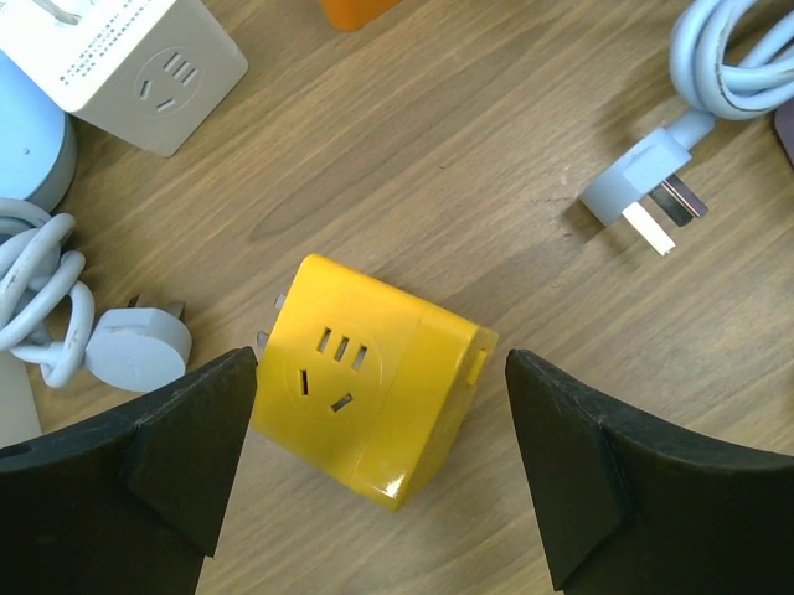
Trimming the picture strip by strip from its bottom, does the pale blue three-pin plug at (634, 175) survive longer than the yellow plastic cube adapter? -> yes
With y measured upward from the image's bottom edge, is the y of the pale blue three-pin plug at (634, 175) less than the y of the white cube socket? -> yes
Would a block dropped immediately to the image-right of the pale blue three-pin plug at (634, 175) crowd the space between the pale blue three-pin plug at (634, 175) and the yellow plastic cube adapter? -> no
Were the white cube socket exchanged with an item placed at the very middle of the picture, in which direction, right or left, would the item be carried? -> left
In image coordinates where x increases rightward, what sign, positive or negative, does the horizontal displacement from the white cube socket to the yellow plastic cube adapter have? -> positive
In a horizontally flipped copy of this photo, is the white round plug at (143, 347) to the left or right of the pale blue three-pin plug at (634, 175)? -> right
